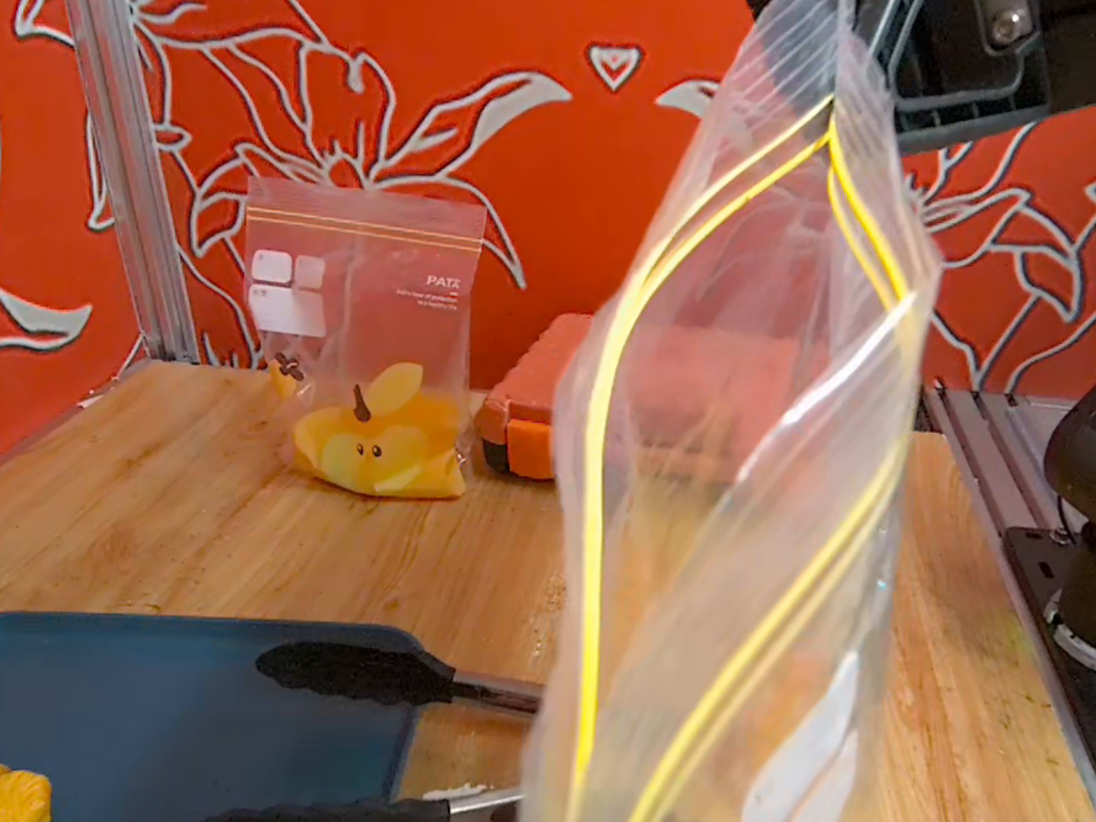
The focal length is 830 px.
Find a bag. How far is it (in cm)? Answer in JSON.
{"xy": [361, 261], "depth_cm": 54.3}
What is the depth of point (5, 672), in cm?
43.5
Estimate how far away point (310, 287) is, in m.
0.563
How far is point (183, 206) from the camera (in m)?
0.797
